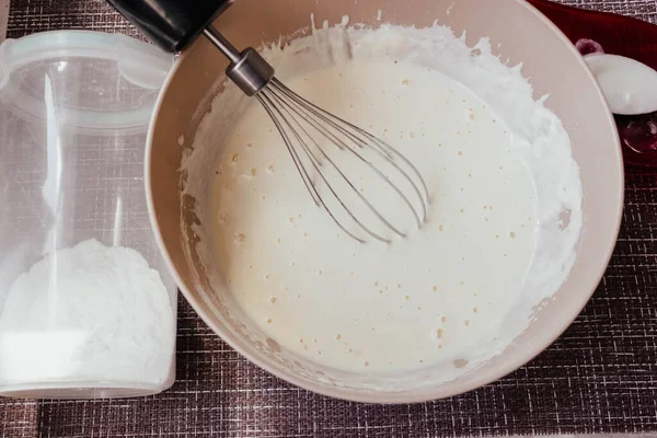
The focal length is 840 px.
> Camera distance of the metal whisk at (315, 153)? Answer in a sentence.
It's about 42.1 cm away.
